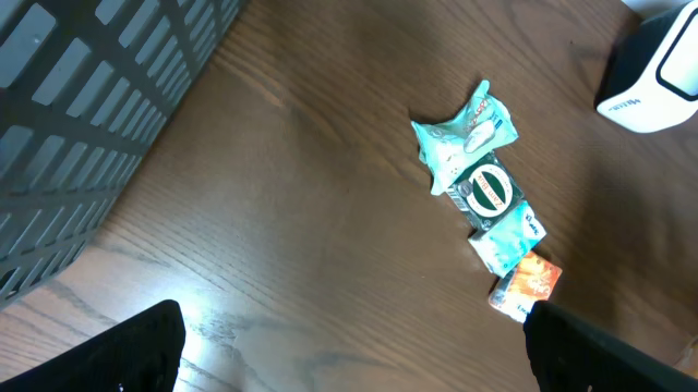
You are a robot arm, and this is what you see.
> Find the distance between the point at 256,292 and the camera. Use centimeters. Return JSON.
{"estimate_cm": 34.3}
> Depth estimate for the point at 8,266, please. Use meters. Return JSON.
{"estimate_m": 0.187}
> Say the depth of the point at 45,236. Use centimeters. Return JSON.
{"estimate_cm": 20.8}
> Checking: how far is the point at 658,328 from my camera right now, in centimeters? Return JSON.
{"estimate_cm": 46.3}
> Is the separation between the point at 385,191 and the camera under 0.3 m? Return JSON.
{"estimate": false}
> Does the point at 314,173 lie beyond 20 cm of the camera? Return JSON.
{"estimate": true}
